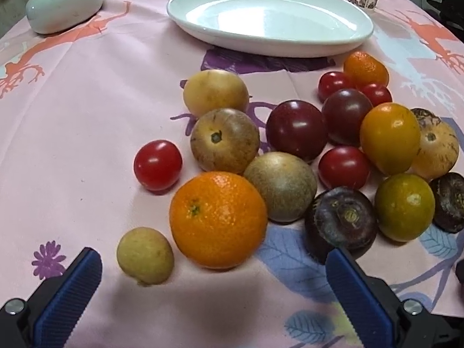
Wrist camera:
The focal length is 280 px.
Could you check which is nearer to the camera, the empty white oval ceramic plate or the large round orange?
A) the empty white oval ceramic plate
B) the large round orange
Answer:
B
For this image, determine the depth of the small tan round fruit.
A) 28 millimeters
B) 58 millimeters
C) 118 millimeters
Answer:
C
How much distance lies between the empty white oval ceramic plate at x=303, y=45 and the large round orange at x=218, y=220, point to point?
A) 66 millimeters
B) 40 millimeters
C) 180 millimeters
D) 109 millimeters
Answer:
C
Ignore everything else; how wide is the small tan round fruit?
A) 29 millimeters
B) 13 millimeters
C) 62 millimeters
Answer:
A
